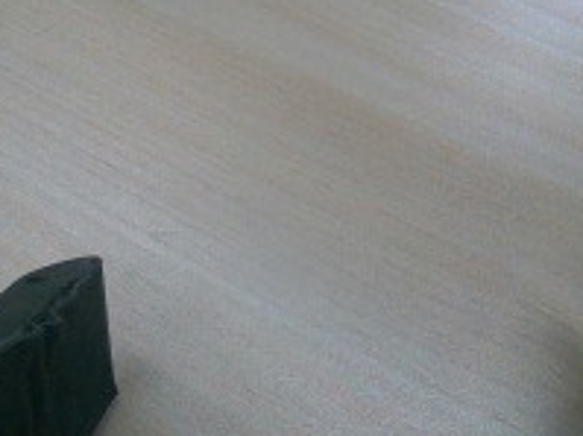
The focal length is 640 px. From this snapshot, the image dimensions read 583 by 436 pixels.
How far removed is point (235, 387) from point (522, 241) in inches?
2.27

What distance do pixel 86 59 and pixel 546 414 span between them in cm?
11.5

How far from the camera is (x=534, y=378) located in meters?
0.102

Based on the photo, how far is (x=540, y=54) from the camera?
0.140 meters

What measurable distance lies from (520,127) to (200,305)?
73mm

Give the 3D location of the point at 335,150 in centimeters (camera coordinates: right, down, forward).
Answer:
(0.9, -1.3, 12.7)

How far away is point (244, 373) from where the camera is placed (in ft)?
0.339

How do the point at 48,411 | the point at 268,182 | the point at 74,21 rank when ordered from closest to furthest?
1. the point at 48,411
2. the point at 268,182
3. the point at 74,21

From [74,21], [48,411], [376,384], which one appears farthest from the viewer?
[74,21]

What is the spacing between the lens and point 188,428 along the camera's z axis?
99 mm

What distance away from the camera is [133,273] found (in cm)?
11.3

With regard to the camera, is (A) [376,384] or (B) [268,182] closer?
(A) [376,384]

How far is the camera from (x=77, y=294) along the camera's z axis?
0.078 m

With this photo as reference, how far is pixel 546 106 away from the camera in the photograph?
0.132 metres

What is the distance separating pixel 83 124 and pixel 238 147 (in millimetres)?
32

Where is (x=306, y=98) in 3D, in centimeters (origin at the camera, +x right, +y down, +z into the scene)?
(0.3, -2.5, 13.4)

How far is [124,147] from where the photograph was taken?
12.7 cm

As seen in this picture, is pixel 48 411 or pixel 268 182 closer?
pixel 48 411

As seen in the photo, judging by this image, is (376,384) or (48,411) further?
(376,384)

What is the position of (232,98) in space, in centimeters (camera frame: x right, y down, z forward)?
(-1.2, -2.5, 13.4)

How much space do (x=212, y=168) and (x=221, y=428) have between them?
0.050 meters

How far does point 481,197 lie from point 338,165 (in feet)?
0.092

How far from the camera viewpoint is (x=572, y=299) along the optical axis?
110 millimetres
